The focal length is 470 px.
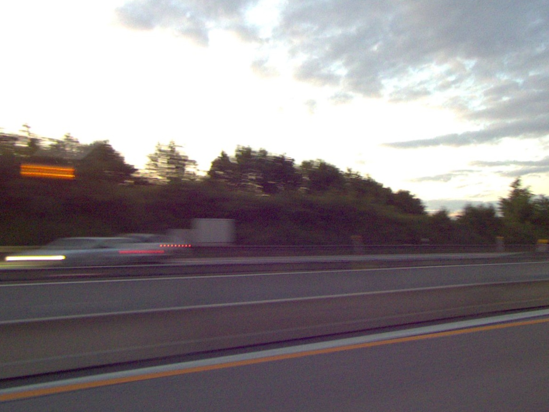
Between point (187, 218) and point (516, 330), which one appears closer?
point (516, 330)

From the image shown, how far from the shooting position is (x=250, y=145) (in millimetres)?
55767

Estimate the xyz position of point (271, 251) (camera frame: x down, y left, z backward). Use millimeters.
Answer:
(3182, 222, -33607)

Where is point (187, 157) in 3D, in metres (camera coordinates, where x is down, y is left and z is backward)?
(-5.31, 9.96, -53.76)

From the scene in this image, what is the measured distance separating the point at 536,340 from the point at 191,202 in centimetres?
3111

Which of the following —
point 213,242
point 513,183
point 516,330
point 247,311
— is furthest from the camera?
point 513,183

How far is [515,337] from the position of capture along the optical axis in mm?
6676

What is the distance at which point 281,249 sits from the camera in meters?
35.9

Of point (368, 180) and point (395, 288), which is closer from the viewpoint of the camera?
point (395, 288)

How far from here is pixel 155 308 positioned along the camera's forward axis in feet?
19.8

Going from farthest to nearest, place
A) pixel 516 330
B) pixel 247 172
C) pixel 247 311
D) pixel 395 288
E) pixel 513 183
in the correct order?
pixel 513 183 → pixel 247 172 → pixel 395 288 → pixel 516 330 → pixel 247 311

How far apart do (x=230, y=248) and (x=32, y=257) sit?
11898 mm

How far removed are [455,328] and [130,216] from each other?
27.8 m

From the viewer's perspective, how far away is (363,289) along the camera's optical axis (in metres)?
8.13

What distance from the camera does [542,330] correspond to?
23.6 ft

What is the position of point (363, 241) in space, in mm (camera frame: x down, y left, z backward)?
(3038, -7764, -40616)

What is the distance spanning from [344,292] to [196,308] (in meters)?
3.10

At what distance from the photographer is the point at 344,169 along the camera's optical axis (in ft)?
231

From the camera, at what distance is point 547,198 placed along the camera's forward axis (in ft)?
202

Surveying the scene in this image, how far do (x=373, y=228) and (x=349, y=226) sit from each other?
247 cm

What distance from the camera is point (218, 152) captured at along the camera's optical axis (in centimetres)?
5758

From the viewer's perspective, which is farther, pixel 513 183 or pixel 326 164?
pixel 513 183

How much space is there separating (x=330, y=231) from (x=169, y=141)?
72.2 feet
